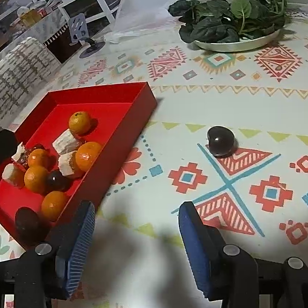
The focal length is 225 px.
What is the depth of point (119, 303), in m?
0.151
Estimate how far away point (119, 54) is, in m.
0.467
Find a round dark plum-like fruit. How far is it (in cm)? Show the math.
Pixel: (220, 141)
Endpoints: (222, 126), (222, 158)
Span in the image = 158 - 126 = 32 px
Real span ≈ 2.8 cm
Distance = focal length * real span / span in the image = 225 * 2.8 / 32 = 19.7 cm
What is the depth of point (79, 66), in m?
0.530
